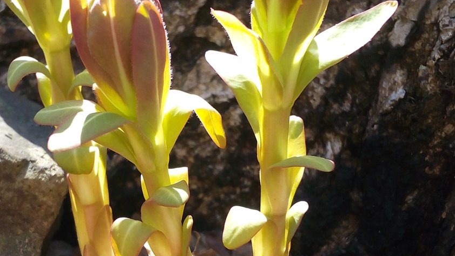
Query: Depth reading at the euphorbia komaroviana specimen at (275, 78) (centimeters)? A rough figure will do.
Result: 23 centimetres
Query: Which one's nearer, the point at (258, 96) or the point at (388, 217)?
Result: the point at (258, 96)
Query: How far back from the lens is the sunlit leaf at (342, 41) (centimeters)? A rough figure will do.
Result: 23 centimetres
